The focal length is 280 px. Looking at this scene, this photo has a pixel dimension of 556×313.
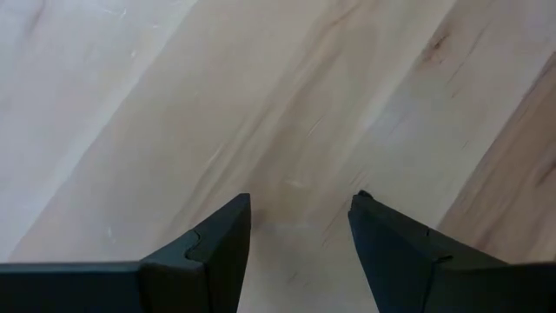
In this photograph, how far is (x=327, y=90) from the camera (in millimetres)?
111

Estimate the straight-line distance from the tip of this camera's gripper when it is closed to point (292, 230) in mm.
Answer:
10

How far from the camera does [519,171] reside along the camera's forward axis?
0.107 meters

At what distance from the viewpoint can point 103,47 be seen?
0.376 feet

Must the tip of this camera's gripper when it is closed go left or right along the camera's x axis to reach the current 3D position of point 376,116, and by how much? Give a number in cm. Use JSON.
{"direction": "right", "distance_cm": 2.8}

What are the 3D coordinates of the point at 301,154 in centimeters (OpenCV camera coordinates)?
(0.8, -0.2, 10.9)

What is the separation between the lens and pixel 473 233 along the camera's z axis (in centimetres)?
10.6

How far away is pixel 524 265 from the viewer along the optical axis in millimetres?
41

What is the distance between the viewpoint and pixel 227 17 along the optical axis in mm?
114

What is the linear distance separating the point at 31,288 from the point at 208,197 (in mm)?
74

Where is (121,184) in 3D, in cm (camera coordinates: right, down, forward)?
(-6.3, 1.0, 11.1)

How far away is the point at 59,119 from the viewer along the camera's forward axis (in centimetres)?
11.3

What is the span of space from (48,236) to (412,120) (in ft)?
0.493

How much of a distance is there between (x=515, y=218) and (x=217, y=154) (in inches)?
4.59

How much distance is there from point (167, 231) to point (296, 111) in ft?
0.225

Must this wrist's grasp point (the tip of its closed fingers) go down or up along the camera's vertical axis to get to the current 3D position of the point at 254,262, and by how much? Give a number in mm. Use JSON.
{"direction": "down", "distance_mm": 20}

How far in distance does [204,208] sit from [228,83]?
0.050 meters

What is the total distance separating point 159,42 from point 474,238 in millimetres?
146

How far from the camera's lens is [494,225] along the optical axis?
106 millimetres

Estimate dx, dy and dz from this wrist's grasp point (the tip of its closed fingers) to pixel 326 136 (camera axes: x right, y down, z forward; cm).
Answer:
(0.8, -2.8, 0.0)

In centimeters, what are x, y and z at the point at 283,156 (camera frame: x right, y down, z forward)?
(0.1, -0.1, 11.0)

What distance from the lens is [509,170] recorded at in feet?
0.351
